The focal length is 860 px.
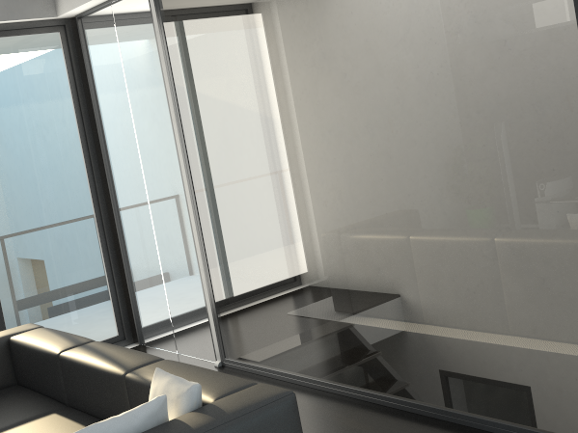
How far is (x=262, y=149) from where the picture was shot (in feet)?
16.8

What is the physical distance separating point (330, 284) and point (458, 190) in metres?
1.19

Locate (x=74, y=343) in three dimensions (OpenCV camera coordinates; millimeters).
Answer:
(-1133, 670, 4609)

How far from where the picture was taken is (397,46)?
13.4 ft

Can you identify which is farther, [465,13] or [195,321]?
[195,321]

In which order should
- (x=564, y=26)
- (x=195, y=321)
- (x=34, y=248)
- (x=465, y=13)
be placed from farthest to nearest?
(x=34, y=248) → (x=195, y=321) → (x=465, y=13) → (x=564, y=26)

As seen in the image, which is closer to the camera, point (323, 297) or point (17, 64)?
point (323, 297)

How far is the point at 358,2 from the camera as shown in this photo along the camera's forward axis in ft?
13.8

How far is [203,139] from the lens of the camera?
18.5 ft

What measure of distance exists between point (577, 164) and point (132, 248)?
164 inches

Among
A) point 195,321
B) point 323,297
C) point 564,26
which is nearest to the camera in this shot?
point 564,26

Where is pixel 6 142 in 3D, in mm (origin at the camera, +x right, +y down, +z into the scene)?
(-2153, -568, 6533)

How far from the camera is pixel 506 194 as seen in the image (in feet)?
12.3

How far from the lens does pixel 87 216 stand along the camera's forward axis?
6.93 meters

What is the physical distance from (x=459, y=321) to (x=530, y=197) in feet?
2.62

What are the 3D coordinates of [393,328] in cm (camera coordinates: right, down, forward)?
(55, 59, 455)

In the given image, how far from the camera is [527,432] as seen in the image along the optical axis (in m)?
3.98

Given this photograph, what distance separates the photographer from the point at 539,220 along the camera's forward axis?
365 centimetres

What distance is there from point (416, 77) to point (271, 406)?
1.73m

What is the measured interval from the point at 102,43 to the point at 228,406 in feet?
13.3

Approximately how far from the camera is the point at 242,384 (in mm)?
3419

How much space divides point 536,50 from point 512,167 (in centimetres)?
53

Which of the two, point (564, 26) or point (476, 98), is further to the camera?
point (476, 98)
